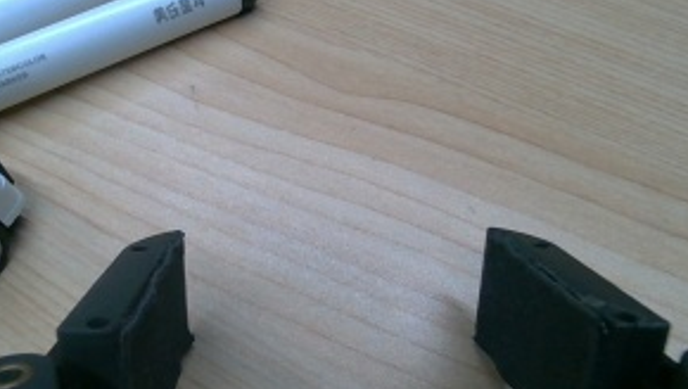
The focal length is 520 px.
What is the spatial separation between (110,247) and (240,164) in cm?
3.7

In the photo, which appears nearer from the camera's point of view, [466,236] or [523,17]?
[466,236]

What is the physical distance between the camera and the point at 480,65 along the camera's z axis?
0.156m

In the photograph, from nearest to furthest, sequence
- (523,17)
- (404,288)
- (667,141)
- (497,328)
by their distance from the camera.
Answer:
(497,328) → (404,288) → (667,141) → (523,17)

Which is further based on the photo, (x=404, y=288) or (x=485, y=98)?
(x=485, y=98)

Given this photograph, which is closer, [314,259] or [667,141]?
[314,259]

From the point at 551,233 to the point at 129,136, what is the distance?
10.7 centimetres

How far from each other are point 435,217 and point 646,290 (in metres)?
0.047

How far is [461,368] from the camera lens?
0.104m

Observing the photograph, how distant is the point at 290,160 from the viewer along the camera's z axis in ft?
0.430

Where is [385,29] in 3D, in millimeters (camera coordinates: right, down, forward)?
(12, -50, 163)

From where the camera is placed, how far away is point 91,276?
10.8 cm

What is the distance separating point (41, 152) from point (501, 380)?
0.398ft

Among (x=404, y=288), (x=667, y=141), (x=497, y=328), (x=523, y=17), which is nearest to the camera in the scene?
(x=497, y=328)

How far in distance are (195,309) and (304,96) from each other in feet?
0.220

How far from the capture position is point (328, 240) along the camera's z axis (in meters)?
0.119

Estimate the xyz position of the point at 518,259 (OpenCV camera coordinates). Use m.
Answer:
(0.026, 0.010, 0.081)

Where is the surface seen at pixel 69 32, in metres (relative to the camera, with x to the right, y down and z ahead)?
(-0.073, -0.043, 0.133)

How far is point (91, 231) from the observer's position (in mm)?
115

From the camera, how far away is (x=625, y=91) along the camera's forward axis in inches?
6.08

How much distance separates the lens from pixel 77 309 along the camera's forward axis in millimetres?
63

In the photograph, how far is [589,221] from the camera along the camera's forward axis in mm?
128

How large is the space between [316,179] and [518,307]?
6.2cm
